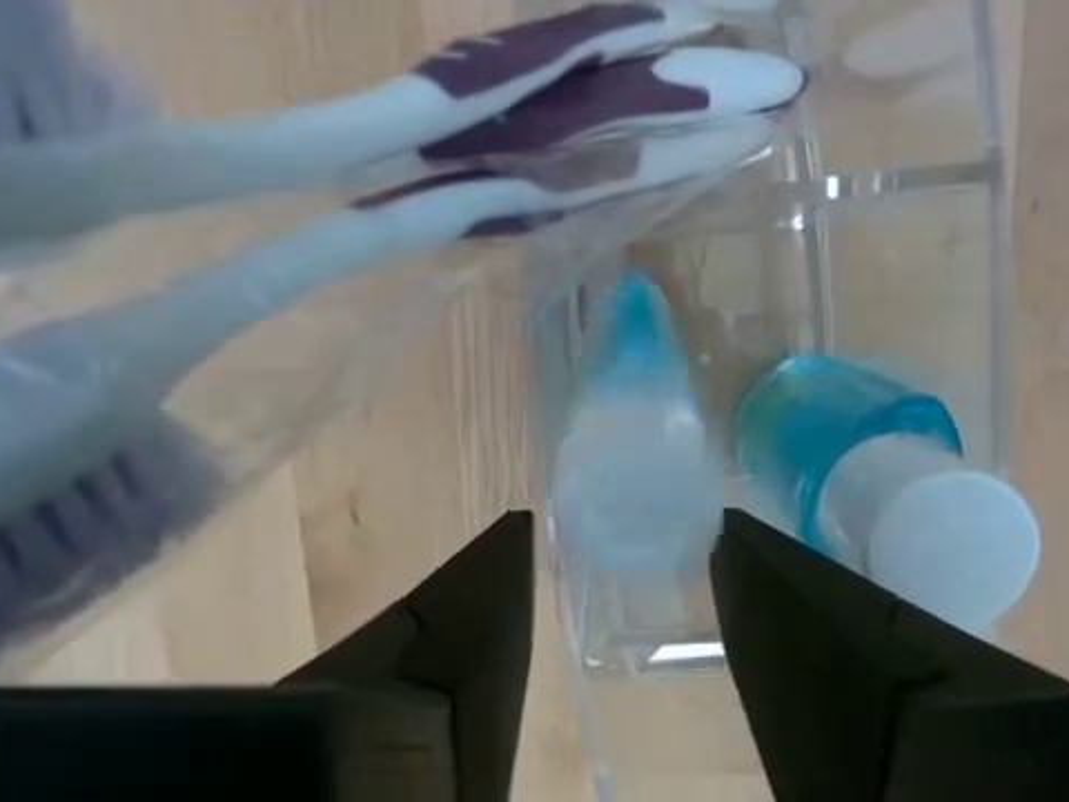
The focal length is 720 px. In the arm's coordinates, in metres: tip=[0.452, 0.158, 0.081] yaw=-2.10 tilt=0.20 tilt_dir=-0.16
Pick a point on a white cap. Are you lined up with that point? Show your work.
White cap: at (903, 502)
Going straight down, the gripper lands at: (613, 432)
Gap right in the picture ~ 0.039 m
Gap up in the picture ~ 0.008 m (measured in the arm's xy plane; from this camera angle, the point appears below the landing spot)
Picture right, in the arm's axes = (cos(yaw), sin(yaw)) = (cos(-2.10), sin(-2.10)) = (-0.505, -0.863)
Picture up, in the arm's axes = (-sin(yaw), cos(yaw)) = (0.863, -0.505)
Move = gap right * picture right + gap up * picture up = 0.039 * (-0.505, -0.863) + 0.008 * (0.863, -0.505) = (-0.013, -0.038) m
New position = tip + move = (0.452, 0.158) + (-0.013, -0.038) = (0.439, 0.120) m
Distance to move = sqrt((-0.013)**2 + (-0.038)**2) = 0.040 m
Lined up (within 0.02 m)? 0.040 >= 0.02, so no
